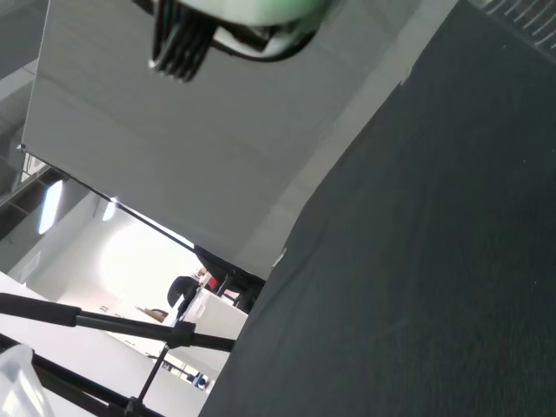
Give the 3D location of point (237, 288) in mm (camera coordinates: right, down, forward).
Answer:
(-303, 566, 3771)

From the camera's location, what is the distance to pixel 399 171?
0.462m

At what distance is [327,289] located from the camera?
448 mm

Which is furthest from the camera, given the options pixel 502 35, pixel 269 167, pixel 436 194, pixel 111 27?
pixel 269 167

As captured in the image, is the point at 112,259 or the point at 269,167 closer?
the point at 269,167

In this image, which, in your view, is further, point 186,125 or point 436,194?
point 186,125

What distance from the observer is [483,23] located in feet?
1.657

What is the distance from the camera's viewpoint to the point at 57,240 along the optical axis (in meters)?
7.103

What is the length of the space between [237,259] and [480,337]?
2187 millimetres

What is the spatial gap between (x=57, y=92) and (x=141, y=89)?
381 millimetres

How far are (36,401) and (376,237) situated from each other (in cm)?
29.2

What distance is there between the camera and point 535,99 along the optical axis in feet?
0.923

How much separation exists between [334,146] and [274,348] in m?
1.432

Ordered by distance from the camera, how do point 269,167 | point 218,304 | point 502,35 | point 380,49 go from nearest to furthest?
point 502,35 → point 380,49 → point 269,167 → point 218,304

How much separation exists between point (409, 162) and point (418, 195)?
85 mm

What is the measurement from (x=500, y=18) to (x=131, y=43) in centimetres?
185.1

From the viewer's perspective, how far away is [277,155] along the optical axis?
1.959m

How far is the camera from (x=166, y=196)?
7.378 feet

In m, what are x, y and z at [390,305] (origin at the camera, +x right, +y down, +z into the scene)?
(0.061, 0.054, 0.297)

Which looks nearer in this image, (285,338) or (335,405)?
(335,405)

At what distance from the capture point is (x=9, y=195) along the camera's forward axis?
6.786 m

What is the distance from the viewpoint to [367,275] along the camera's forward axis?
1.206 ft

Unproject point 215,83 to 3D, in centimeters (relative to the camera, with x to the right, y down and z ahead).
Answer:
(-22.4, -43.3, 183.0)
